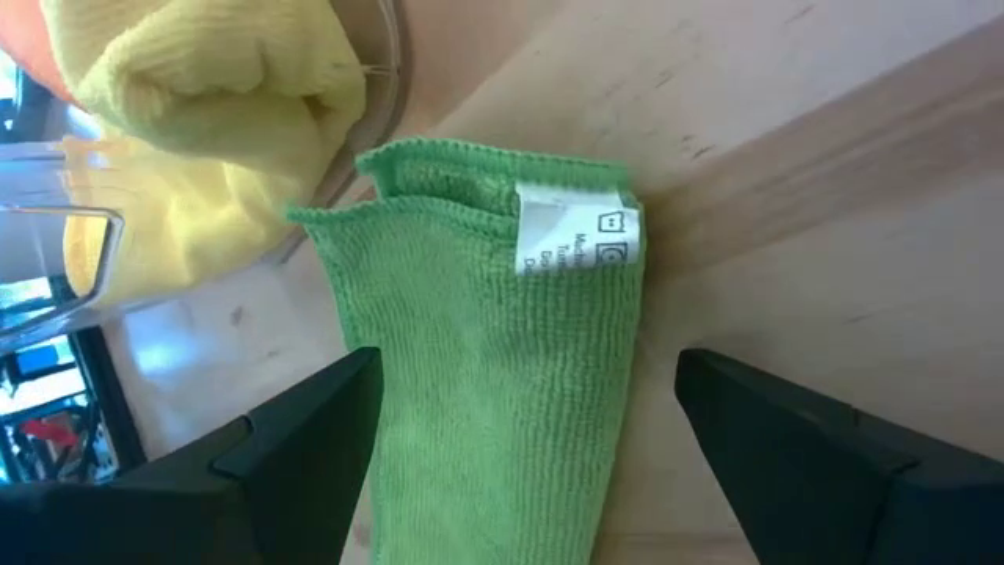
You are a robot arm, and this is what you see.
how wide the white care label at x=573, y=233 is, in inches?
Around 0.6 inches across.

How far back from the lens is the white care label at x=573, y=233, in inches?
Approximately 3.9 inches.

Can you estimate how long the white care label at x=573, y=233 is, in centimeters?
It's about 2.4 centimeters long.

